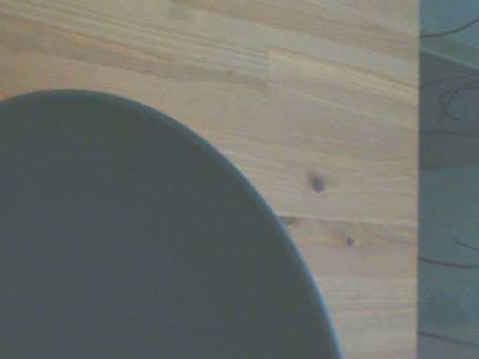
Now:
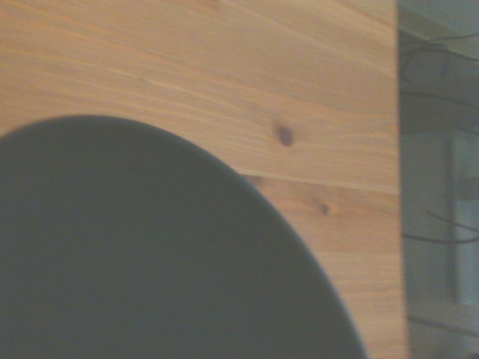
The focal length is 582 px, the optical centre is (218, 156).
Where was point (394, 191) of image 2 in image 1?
[413, 224]
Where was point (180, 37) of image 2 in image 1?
[236, 112]
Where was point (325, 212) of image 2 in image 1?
[349, 244]
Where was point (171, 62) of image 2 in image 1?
[228, 132]
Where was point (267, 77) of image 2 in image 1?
[303, 138]
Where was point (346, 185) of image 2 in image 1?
[369, 222]
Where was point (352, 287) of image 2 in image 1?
[372, 304]
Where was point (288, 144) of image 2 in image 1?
[320, 190]
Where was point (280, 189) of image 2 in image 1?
[313, 225]
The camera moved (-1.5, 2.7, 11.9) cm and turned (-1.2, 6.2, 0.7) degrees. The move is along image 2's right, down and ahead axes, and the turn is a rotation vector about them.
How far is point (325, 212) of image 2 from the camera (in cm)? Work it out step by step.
In image 1: (349, 244)
Lens distortion: small
Corrected for the turn = (349, 244) rotated by (1.2, -6.2, -0.7) degrees = (285, 229)
Parallax in x = 285 - 325 = -40 px
Pixels from centre = 285 - 218 = 67 px
Depth = (focal length * move right - pixels from centre * move ahead) / parallax = (582 * (-1.5) - 67 * 11.9) / (-40) = (-873 - 797.3) / (-40) = -1670.3 / (-40) = 41.8 cm
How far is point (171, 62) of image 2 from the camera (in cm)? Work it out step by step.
In image 1: (228, 132)
Lens distortion: small
Corrected for the turn = (228, 132) rotated by (1.2, -6.2, -0.7) degrees = (164, 120)
Parallax in y = 120 - 62 = 58 px
Pixels from centre = 120 - 156 = -36 px
Depth = (focal length * move down - pixels from centre * move ahead) / parallax = (582 * 2.7 - (-36) * 11.9) / 58 = (1571.4 - (-428.4)) / 58 = 1999.8 / 58 = 34.5 cm
